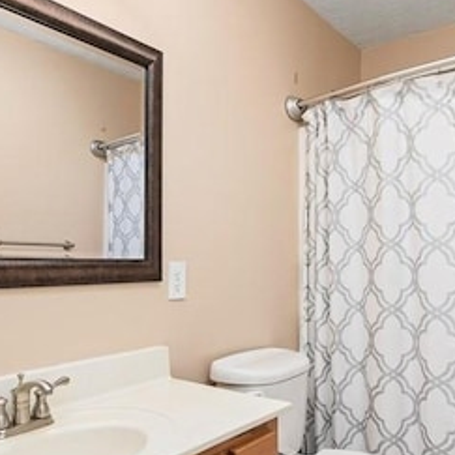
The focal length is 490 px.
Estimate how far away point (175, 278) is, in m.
1.57
